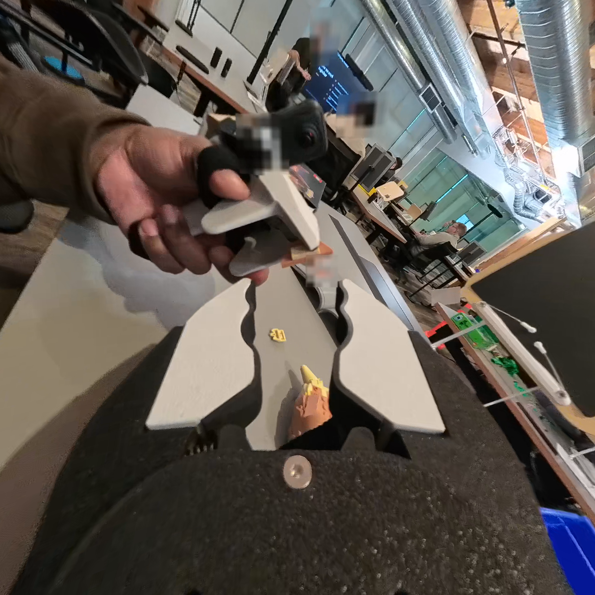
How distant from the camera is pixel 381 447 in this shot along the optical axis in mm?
66

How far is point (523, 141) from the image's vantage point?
15.780 feet

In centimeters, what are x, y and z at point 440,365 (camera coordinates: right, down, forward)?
(4.6, 2.2, 8.0)

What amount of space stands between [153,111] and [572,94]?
4.14 meters

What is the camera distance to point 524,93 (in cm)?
390.5

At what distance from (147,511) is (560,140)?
500.9cm

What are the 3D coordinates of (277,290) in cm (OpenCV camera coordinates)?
(-3.0, -1.1, 37.9)

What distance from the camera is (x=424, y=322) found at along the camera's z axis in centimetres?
375.1

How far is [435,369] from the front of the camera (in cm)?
7.8

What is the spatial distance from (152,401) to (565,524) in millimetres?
492

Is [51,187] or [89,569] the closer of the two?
[89,569]

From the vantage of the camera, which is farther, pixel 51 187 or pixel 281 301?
pixel 281 301

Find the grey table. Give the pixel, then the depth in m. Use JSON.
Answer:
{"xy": [80, 322], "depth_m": 0.190}

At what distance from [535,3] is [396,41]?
3.70m

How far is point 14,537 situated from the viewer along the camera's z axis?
0.385ft

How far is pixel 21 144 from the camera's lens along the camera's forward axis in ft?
0.56

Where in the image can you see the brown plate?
(317, 253)

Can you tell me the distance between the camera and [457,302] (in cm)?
381.2

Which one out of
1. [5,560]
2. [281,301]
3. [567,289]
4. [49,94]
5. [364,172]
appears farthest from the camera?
[364,172]
